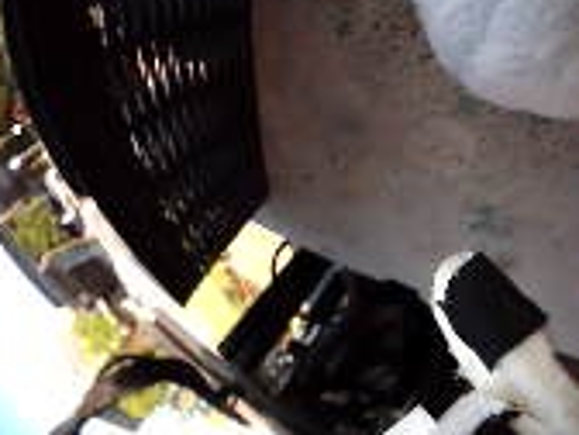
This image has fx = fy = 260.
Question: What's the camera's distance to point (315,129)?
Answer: 19.1 cm

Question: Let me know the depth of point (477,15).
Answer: 4.1 cm

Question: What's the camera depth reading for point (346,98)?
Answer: 15.8 cm

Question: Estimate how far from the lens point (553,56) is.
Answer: 3.3 cm

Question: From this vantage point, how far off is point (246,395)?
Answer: 30.4 cm

